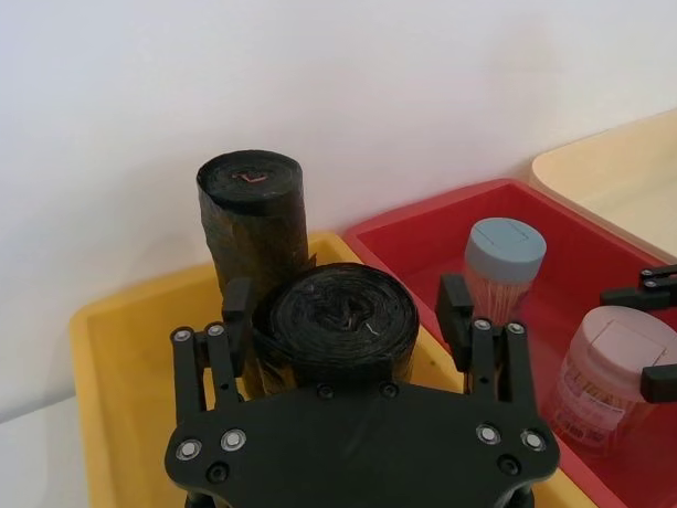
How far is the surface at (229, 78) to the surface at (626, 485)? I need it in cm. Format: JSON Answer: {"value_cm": 31.8}
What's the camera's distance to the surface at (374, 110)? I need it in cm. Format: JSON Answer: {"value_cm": 30.2}
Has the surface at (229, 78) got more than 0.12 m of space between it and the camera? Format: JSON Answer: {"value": true}
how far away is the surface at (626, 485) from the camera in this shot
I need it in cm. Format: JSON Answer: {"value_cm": 24.1}
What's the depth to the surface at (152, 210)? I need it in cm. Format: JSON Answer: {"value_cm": 26.0}
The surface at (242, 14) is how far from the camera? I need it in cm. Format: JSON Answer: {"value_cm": 22.9}
